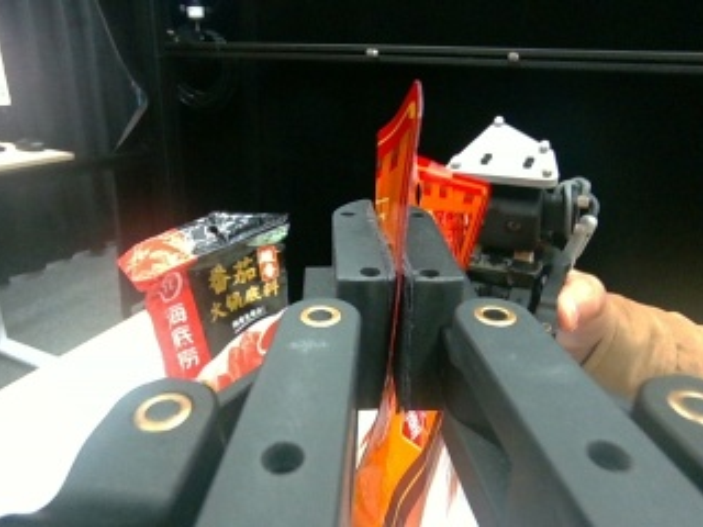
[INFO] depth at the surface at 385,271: 3.7 inches
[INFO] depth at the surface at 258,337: 17.8 inches
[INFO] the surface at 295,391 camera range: 2.4 inches
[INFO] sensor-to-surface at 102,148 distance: 101.0 inches
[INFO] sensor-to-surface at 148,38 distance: 54.0 inches
